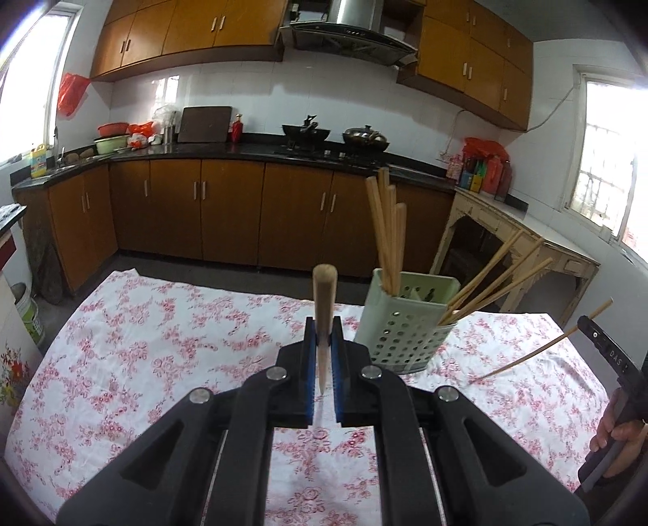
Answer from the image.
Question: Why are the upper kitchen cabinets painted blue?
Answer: They aren't blue, they're orange-brown.

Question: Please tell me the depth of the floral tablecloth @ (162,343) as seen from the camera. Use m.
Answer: 0.30 metres

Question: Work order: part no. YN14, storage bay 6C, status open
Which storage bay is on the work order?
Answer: The work order lists storage bay 6C.

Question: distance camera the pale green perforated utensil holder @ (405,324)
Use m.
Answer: 0.28 metres

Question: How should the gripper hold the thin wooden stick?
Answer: Gently, near its middle, without snapping it.

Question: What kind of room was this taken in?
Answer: A kitchen.

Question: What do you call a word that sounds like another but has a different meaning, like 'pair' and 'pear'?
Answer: It's called a homophone.

